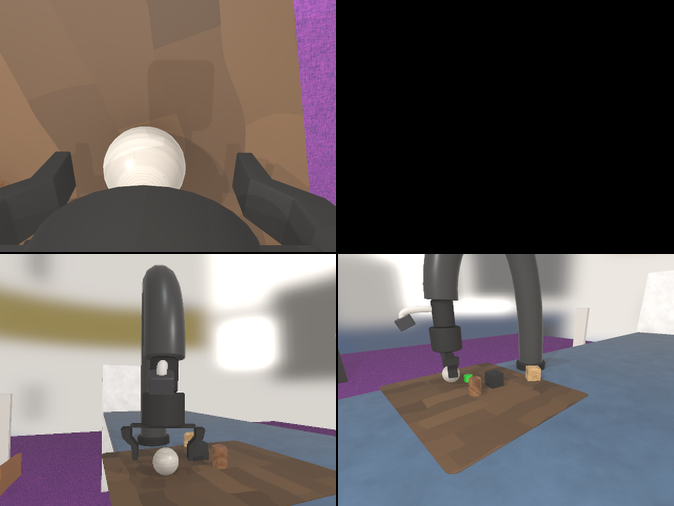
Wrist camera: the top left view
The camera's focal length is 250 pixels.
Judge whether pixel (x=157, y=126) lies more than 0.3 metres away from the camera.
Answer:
no
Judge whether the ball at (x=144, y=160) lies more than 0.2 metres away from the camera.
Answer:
no
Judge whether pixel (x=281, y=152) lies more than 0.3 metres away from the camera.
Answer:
no
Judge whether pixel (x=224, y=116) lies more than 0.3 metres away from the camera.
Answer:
no
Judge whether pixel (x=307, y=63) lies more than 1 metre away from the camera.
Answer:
no
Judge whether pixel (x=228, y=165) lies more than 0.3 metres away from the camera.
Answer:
no
